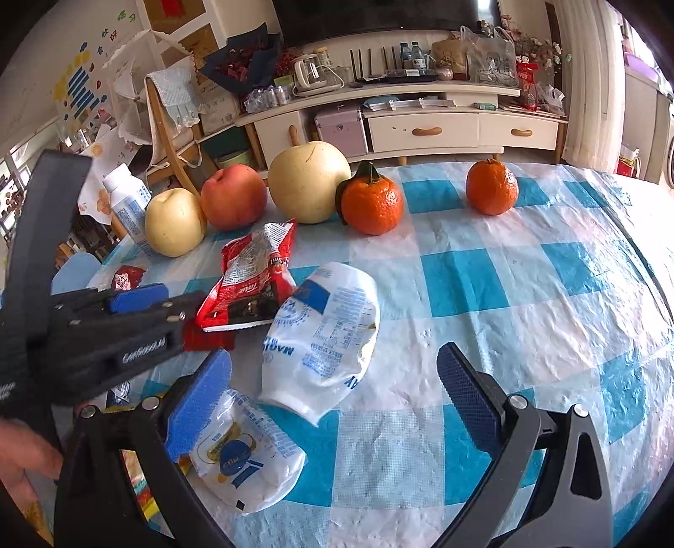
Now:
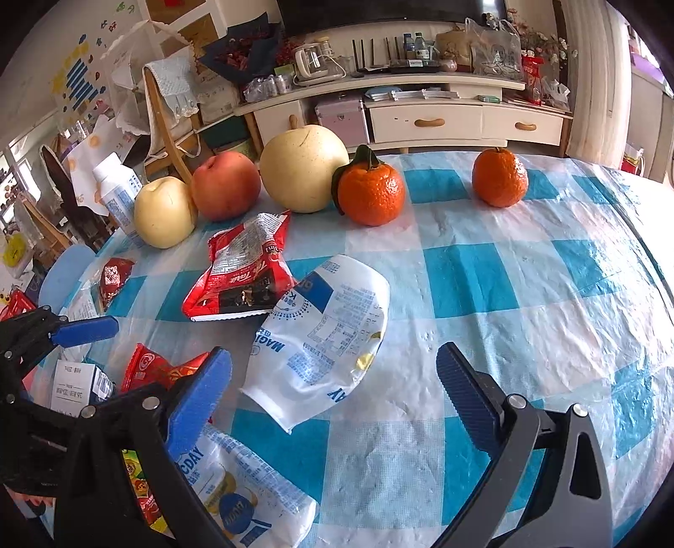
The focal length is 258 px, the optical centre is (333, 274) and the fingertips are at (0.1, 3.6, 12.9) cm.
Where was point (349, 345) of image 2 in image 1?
[351, 339]
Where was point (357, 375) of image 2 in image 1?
[364, 363]
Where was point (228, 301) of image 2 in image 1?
[237, 312]
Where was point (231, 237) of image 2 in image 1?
[241, 246]
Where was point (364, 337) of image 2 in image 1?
[363, 329]
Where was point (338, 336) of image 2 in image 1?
[340, 332]
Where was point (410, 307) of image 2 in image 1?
[410, 309]
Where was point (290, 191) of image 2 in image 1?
[297, 203]
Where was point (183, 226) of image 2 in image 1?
[193, 236]
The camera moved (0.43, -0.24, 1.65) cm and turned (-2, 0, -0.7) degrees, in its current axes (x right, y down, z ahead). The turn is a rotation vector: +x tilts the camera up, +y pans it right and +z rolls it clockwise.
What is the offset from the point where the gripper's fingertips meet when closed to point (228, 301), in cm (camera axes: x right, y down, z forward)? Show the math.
In image 1: (237, 312)
Lens distortion: too large to triangulate
Depth by eye ≈ 14.5 cm
Right of the camera ≈ -6.2 cm
Down from the camera ≈ 1.6 cm
Offset = (right, down, depth) - fingertips = (-6.2, 1.6, 14.5) - (0.1, 3.6, 12.9) = (-6.3, -2.0, 1.6) cm
Is that point where the fingertips would close? no
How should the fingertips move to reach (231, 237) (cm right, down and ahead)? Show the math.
In image 1: (241, 246)
Lens distortion: too large to triangulate
Depth by eye ≈ 19.7 cm
Right of the camera ≈ -8.3 cm
Down from the camera ≈ -3.1 cm
Offset = (right, down, depth) - fingertips = (-8.3, -3.1, 19.7) - (0.1, 3.6, 12.9) = (-8.4, -6.7, 6.8) cm
Is that point where the fingertips would close? no
